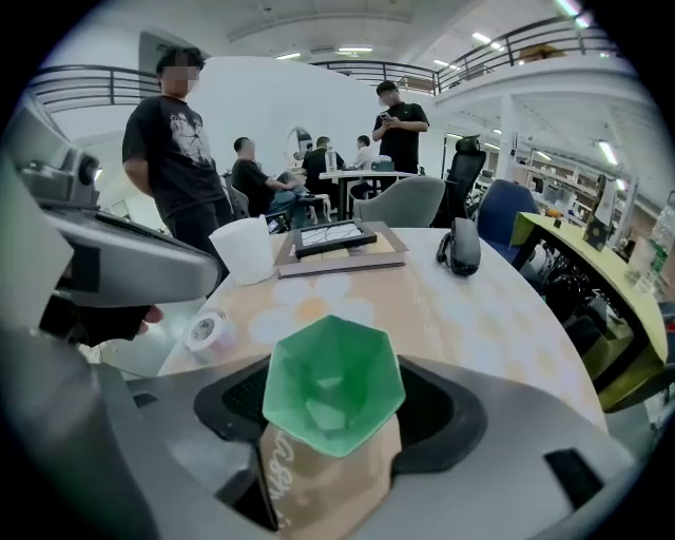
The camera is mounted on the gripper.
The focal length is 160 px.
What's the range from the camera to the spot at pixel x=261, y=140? 1867 mm.
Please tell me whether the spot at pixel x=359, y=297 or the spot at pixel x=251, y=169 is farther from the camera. The spot at pixel x=251, y=169.
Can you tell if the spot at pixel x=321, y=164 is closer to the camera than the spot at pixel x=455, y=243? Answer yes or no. No.
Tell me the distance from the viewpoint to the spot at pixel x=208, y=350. 151 mm.
